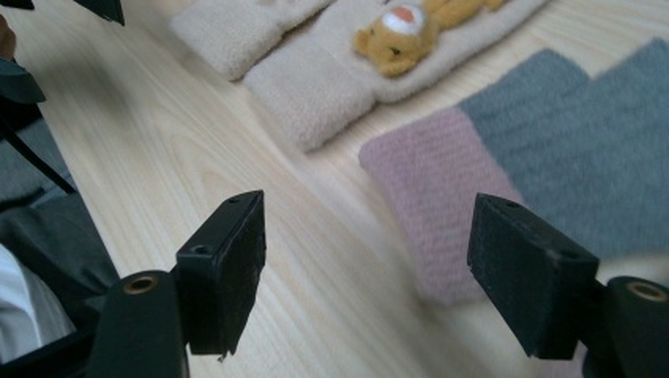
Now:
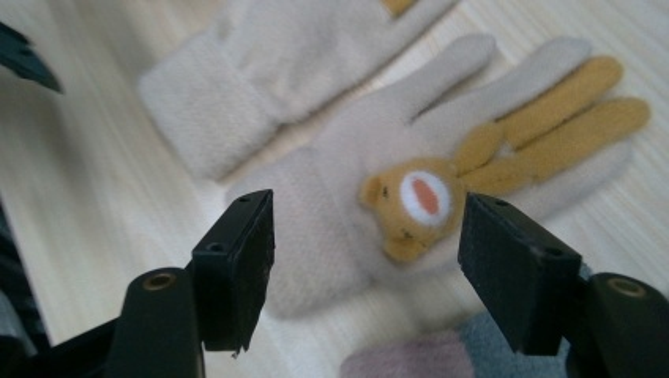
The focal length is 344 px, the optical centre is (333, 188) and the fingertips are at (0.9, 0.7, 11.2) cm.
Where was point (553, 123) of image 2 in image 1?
out of view
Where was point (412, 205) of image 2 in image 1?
[392, 21]
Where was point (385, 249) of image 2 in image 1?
[381, 72]
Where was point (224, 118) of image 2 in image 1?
[239, 25]
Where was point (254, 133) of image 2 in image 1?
[264, 32]
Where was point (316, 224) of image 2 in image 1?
[321, 71]
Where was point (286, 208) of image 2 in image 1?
[295, 68]
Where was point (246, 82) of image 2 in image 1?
[254, 4]
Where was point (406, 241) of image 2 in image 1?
[395, 59]
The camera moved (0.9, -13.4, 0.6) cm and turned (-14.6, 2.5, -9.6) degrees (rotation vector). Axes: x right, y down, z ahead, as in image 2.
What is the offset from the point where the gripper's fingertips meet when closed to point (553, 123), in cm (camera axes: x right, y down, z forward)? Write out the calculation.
Match in image 1: out of view, so can't triangulate
Depth by eye ≈ 16.0 cm
Right of the camera = (x − centre x) × depth / focal length = (553 − 333) × 16.0 / 344 = 10.2 cm
Down from the camera = (y − centre y) × depth / focal length = (123 − 188) × 16.0 / 344 = -3.0 cm
Offset = (right, down, depth) − fingertips = (10.2, -3.0, 16.0) − (0.9, 0.7, 11.2) = (9.3, -3.7, 4.8) cm
Would closing now pinch that exact spot? no
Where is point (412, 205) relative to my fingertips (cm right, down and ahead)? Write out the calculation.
Match in image 1: (392, 21)
Lens distortion: small
Corrected for the turn = (392, 21) rotated by (14.6, -2.5, 9.6) degrees = (425, -89)
Disparity in y = -89 − 205 = -294 px
Pixels from centre = -89 − 188 = -277 px
Depth = (focal length × move down − pixels from centre × move ahead) / disparity = (344 × (-13.4) − (-277) × 0.6) / (-294) = (-4609.6 − (-166.2)) / (-294) = -4443.4 / (-294) = 15.1 cm
Right of the camera = (x − centre x) × depth / focal length = (412 − 333) × 15.1 / 344 = 3.5 cm
Down from the camera = (y − centre y) × depth / focal length = (205 − 188) × 15.1 / 344 = 0.7 cm
Offset = (right, down, depth) − fingertips = (3.5, 0.7, 15.1) − (0.9, 0.7, 11.2) = (2.6, 0.0, 3.9) cm
Would closing now pinch that exact spot? no
